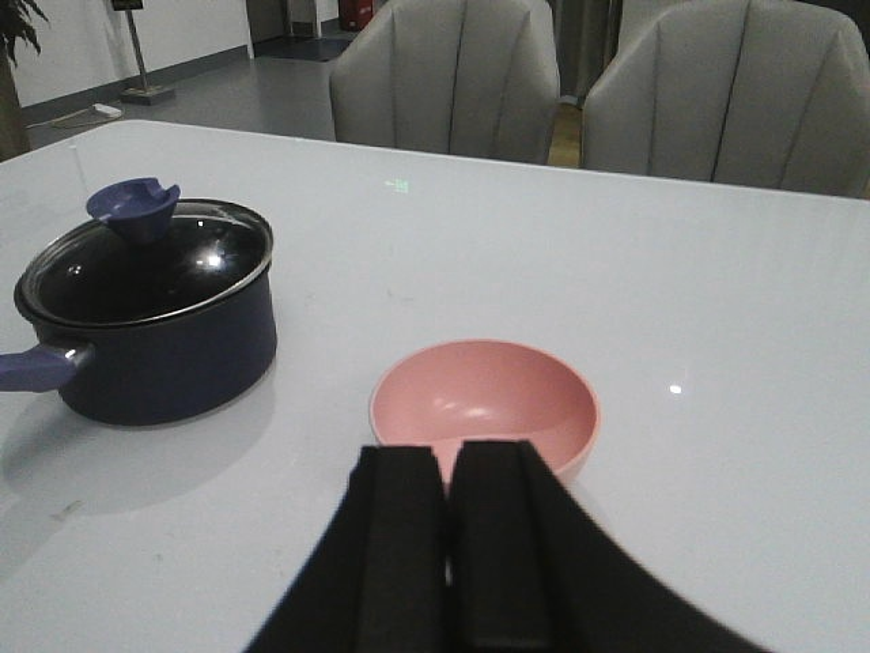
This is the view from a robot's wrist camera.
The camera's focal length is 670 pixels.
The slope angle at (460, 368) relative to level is 67°.
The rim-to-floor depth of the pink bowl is 0.049 m.
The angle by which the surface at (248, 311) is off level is 84°.
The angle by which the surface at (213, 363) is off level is 85°.
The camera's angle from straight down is 57°.
